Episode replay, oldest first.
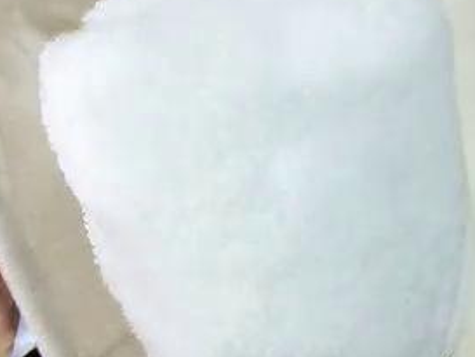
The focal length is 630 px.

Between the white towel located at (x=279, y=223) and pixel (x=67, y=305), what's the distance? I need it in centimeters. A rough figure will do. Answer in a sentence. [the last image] The distance separating the white towel located at (x=279, y=223) and pixel (x=67, y=305) is roughly 14 cm.
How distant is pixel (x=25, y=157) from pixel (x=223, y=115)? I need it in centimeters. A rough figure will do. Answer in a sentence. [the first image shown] The segment joining pixel (x=223, y=115) and pixel (x=25, y=157) has a length of 14 cm.
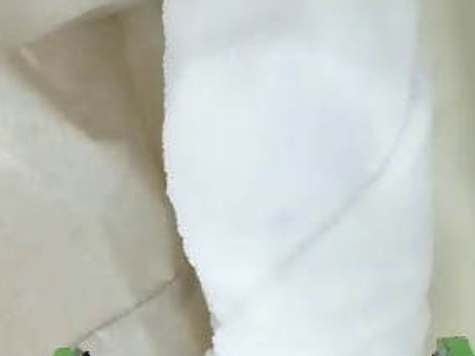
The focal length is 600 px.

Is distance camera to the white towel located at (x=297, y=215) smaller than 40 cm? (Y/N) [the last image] Y
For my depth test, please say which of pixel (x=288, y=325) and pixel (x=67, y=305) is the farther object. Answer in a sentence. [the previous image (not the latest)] Of pixel (x=288, y=325) and pixel (x=67, y=305), the one with the larger depth is pixel (x=67, y=305).
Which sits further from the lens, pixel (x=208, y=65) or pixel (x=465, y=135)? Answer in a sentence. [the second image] Comparing pixel (x=208, y=65) and pixel (x=465, y=135), the more distant object is pixel (x=465, y=135).
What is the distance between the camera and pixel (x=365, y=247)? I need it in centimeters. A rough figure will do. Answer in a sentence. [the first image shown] From the look of it, pixel (x=365, y=247) is 9 cm from the camera.
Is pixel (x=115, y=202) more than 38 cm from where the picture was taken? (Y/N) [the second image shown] N
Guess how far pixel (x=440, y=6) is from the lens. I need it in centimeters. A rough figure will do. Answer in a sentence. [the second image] Pixel (x=440, y=6) is at a depth of 21 cm.
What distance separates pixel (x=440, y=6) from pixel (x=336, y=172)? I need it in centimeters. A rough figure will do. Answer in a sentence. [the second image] Going straight from pixel (x=440, y=6) to pixel (x=336, y=172) covers 9 cm.
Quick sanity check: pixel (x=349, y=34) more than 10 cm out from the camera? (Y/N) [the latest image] Y
